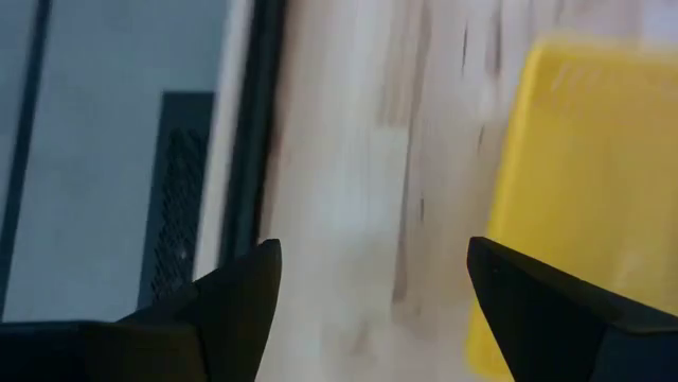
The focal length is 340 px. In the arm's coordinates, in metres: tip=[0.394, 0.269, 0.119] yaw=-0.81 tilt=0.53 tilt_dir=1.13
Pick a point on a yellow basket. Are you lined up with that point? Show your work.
Yellow basket: pixel (585, 208)
Going straight down, the gripper lands at: (396, 249)
Gap right in the picture ≈ 0.113 m
Gap up in the picture ≈ 0.025 m
Picture right, in the arm's axes = (cos(yaw), sin(yaw)) = (cos(-0.81), sin(-0.81)) = (0.689, -0.724)
Picture up, in the arm's axes = (-sin(yaw), cos(yaw)) = (0.724, 0.689)
Move = gap right × picture right + gap up × picture up = 0.113 × (0.689, -0.724) + 0.025 × (0.724, 0.689) = (0.096, -0.065) m
Goal = tip + move = (0.394, 0.269) + (0.096, -0.065) = (0.490, 0.204) m
Distance to move = √(0.096² + (-0.065)²) = 0.116 m
Lined up (within 0.02 m)? 0.116 ≥ 0.02, so no
